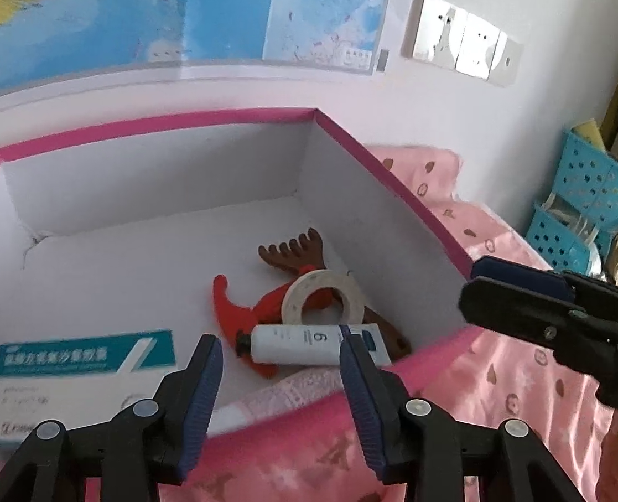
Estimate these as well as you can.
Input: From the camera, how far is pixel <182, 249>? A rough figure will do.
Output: Around 28 cm
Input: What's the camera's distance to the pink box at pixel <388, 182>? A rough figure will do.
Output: Around 24 cm
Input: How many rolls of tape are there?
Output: One
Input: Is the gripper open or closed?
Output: Open
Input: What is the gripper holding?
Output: Nothing visible
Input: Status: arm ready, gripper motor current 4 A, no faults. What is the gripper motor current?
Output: 4 A
